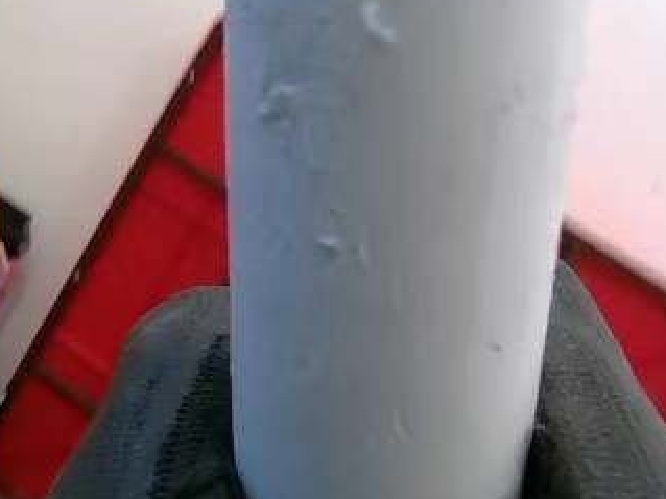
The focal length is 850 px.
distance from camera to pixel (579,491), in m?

Approximately 0.062 m.

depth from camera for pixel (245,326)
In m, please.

Approximately 0.061 m.

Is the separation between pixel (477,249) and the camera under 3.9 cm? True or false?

False

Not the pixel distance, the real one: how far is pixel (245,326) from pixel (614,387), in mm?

roughly 31 mm

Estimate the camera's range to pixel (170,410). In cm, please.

That's 6.7 cm.

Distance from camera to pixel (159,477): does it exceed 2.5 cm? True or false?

True

